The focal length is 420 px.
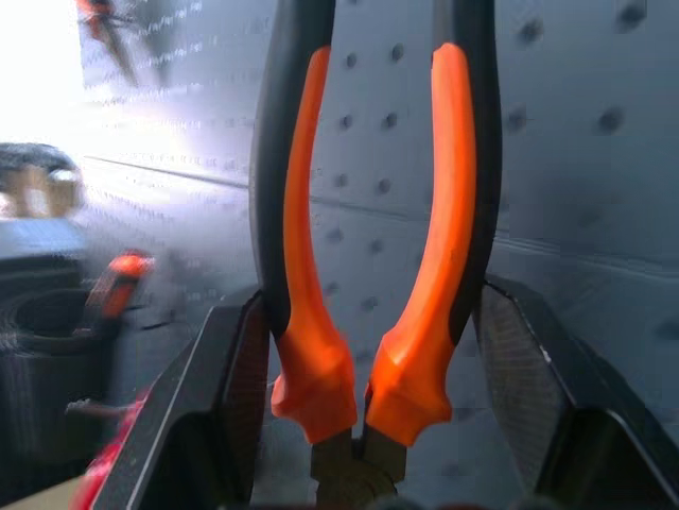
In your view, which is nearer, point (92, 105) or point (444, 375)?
point (444, 375)

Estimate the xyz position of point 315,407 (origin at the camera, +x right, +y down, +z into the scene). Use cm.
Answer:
(-0.4, 3.2, 8.8)

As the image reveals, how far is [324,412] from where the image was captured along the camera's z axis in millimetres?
88

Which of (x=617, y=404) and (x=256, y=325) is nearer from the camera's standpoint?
(x=617, y=404)

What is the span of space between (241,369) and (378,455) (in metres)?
0.040

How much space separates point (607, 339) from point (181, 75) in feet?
0.923

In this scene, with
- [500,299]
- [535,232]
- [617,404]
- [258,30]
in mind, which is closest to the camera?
[617,404]

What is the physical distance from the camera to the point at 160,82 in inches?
12.01

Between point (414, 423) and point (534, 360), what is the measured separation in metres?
0.030

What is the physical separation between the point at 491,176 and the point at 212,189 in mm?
221

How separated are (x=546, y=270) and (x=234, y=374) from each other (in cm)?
10.0

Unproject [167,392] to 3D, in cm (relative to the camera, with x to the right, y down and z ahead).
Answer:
(-2.7, 2.2, 6.7)

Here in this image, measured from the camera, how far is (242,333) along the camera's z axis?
2.95 inches

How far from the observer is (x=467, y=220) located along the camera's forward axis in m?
0.080

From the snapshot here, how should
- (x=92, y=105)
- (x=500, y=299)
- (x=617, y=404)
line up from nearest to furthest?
(x=617, y=404), (x=500, y=299), (x=92, y=105)

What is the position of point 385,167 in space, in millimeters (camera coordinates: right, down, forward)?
(20, -34, 163)

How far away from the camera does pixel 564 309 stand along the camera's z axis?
0.124 m

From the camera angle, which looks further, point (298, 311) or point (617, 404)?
point (298, 311)

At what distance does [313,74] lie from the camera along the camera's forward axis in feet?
0.248

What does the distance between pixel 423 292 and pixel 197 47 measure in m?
0.242

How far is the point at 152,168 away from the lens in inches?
13.61

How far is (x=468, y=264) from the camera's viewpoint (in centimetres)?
8.2

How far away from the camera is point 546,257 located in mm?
125
